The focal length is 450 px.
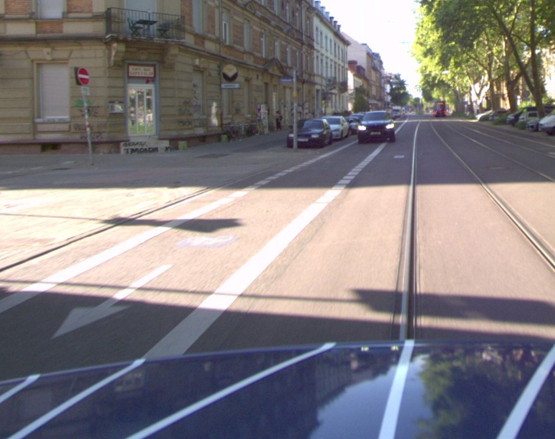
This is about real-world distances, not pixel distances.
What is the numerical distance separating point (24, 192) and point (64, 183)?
106cm

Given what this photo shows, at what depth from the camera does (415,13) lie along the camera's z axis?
48.1m

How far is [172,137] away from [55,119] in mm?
4360

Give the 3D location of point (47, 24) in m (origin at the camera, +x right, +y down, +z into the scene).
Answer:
(-8.94, -7.90, 20.12)

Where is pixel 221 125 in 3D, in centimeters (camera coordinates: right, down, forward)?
(-286, -502, 2558)

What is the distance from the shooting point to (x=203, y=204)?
955 cm

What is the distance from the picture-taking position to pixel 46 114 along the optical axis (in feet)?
69.8

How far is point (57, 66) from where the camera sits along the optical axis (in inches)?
815

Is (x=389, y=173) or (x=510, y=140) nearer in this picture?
(x=389, y=173)

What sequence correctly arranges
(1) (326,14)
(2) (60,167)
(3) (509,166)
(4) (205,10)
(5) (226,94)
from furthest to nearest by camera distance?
(1) (326,14)
(5) (226,94)
(4) (205,10)
(2) (60,167)
(3) (509,166)

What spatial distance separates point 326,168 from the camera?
1382 cm

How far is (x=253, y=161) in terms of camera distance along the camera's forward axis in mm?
17061

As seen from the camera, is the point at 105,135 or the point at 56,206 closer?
the point at 56,206

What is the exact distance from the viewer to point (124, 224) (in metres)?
8.38

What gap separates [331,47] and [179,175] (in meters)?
45.5

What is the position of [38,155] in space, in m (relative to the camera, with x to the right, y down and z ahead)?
(-9.13, -2.80, 21.40)

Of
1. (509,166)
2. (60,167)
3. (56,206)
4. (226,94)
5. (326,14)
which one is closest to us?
(56,206)

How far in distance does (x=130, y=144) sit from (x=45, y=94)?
12.8 ft

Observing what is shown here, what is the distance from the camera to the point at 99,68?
19.9 m

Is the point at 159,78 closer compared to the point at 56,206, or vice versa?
the point at 56,206

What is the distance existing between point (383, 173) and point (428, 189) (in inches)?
116

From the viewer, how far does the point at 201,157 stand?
1887 cm

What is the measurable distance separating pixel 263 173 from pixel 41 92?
40.5 feet
